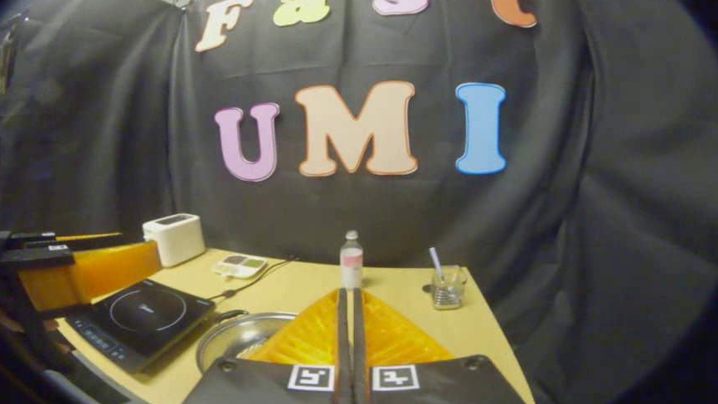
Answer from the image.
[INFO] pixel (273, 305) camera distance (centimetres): 65
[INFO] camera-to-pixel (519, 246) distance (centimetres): 85
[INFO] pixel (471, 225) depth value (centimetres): 86
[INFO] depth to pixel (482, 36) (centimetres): 69
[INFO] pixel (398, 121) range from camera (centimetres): 81
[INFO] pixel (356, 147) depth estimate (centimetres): 85
